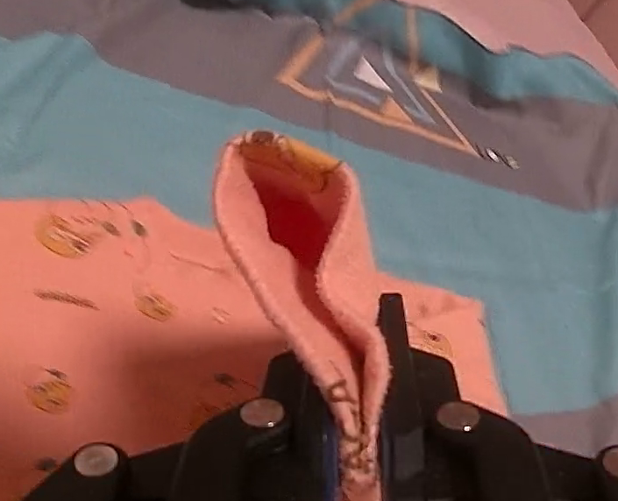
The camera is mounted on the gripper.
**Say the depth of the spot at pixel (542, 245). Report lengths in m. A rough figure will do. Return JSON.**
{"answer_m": 0.53}

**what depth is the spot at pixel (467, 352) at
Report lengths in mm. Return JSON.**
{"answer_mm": 392}

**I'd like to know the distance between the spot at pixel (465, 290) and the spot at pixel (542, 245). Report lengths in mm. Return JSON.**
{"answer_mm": 149}

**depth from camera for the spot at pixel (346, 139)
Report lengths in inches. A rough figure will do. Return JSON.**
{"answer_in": 19}

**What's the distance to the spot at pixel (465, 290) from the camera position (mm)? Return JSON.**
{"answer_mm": 440}

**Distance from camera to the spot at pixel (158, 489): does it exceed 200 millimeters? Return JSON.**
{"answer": false}

